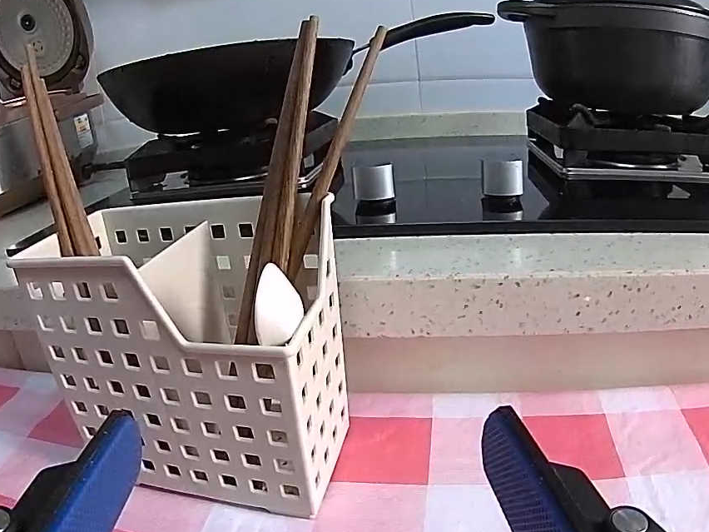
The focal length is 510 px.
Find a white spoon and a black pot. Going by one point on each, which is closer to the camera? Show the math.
White spoon: pixel (279, 308), depth ≈ 20.2 cm
Black pot: pixel (622, 48), depth ≈ 38.0 cm
Depths: 20.2 < 38.0
Closer: white spoon
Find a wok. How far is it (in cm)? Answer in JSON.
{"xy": [228, 87], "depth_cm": 46.1}
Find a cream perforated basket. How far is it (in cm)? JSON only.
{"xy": [242, 425], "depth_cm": 22.6}
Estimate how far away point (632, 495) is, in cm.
21.7
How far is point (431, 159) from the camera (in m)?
0.568
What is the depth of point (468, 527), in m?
0.226
